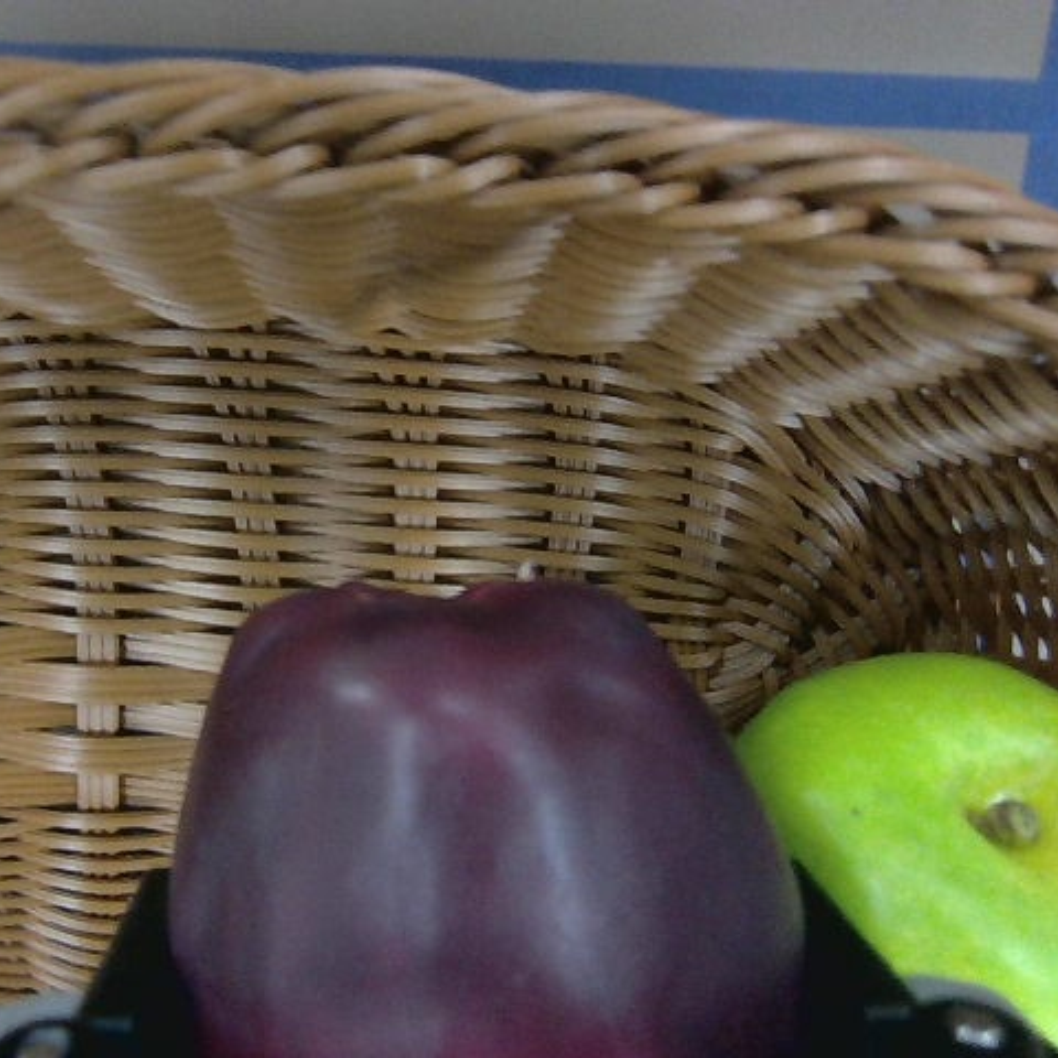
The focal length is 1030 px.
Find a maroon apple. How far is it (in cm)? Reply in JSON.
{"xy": [479, 836], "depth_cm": 12.2}
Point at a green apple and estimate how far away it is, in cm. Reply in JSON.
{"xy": [924, 781], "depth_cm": 16.6}
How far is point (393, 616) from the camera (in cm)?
13.9
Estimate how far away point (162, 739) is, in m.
0.22
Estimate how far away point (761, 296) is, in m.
0.16
